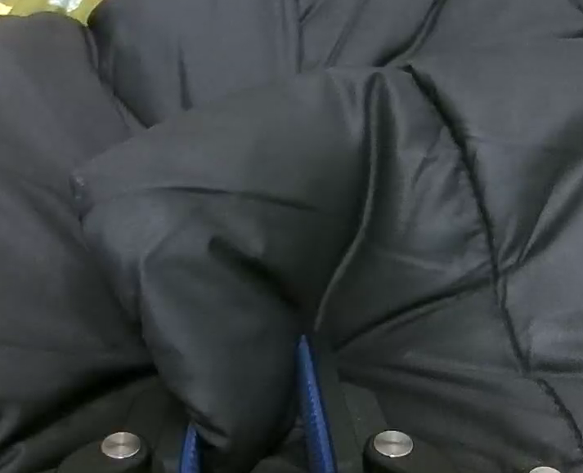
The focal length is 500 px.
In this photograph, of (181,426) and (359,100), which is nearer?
(181,426)

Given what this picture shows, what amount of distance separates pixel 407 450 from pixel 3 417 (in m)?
0.073

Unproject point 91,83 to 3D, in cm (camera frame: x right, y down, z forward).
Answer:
(-5.8, -4.5, 13.5)

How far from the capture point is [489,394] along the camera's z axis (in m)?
0.098

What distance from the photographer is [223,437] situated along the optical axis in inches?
3.30

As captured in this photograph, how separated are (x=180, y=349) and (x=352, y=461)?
35 mm

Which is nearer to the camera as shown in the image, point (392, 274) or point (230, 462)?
point (230, 462)

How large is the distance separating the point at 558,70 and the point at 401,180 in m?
0.070

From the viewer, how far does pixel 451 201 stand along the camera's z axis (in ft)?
0.370

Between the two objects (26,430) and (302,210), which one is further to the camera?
(302,210)

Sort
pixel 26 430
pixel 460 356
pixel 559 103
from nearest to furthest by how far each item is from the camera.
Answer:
pixel 26 430
pixel 460 356
pixel 559 103

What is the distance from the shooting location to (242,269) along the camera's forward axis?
96 millimetres

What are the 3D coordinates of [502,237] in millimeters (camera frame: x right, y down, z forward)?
(49, 0, 110)

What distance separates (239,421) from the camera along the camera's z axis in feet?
0.284

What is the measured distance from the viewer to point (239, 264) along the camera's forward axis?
96mm

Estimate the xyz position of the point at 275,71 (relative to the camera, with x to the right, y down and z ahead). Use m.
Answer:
(-0.004, -0.045, 0.132)

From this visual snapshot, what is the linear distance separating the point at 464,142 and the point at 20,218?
104mm

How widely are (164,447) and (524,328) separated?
79 millimetres

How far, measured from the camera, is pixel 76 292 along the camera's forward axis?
0.095m

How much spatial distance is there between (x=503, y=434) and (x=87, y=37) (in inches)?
6.56

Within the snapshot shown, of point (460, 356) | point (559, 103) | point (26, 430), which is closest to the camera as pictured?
point (26, 430)

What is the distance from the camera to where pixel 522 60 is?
133 mm

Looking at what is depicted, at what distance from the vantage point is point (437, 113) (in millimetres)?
122
